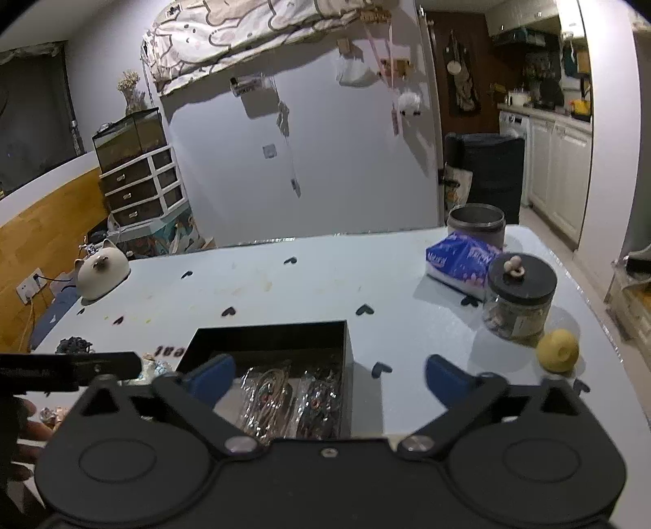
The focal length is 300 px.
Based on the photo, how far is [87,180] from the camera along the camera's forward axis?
1.190 meters

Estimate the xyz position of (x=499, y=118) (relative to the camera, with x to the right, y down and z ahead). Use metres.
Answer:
(1.727, -1.696, 2.438)

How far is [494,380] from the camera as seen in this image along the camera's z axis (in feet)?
0.259

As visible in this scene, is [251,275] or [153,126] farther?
[153,126]

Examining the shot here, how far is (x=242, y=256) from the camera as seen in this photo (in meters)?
0.688

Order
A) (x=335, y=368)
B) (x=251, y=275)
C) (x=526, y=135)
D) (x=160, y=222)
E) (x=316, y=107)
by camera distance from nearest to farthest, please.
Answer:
1. (x=335, y=368)
2. (x=251, y=275)
3. (x=316, y=107)
4. (x=160, y=222)
5. (x=526, y=135)

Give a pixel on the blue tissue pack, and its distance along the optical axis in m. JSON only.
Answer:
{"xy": [459, 260], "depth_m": 0.438}

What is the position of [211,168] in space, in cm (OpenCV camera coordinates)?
(-55.9, -53.1, 125.9)

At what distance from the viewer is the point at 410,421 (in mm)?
294

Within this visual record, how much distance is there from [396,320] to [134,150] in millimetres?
1277

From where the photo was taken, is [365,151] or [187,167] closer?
[365,151]

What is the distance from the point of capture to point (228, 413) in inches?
13.24

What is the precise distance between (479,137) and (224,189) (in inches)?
46.76

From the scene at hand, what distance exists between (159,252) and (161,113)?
67.4 cm

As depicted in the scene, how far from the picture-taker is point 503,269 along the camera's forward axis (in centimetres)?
35.1

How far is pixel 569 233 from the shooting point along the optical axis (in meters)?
1.649

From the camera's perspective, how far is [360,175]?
1.198 metres

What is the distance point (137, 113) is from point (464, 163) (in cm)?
143.2
